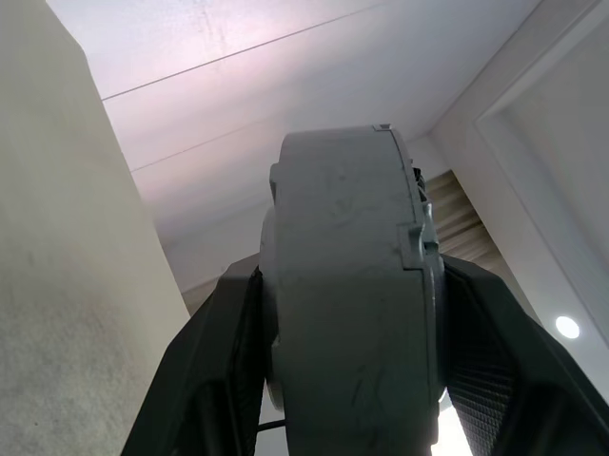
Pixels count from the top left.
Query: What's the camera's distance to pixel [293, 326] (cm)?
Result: 7.1 cm.
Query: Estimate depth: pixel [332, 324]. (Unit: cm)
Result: 7.1 cm.
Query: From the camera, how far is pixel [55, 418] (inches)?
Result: 8.9 in.
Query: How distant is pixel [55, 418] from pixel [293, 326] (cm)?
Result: 23.9 cm.
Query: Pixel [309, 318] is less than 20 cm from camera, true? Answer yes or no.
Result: Yes.
